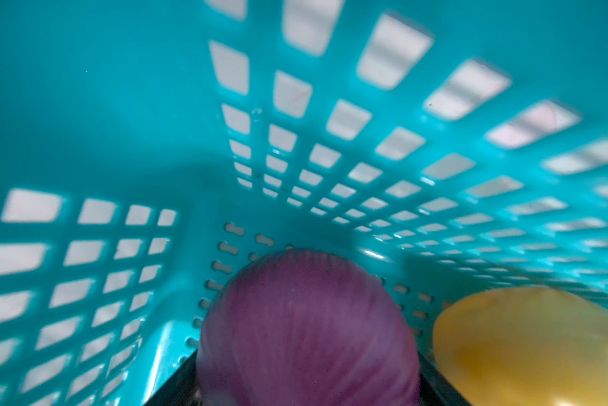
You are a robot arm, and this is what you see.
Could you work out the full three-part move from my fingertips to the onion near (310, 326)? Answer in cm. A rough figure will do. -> Along the gripper's own axes, the onion near (310, 326) is offset from the fingertips by 0 cm right, 3 cm up and 2 cm back.
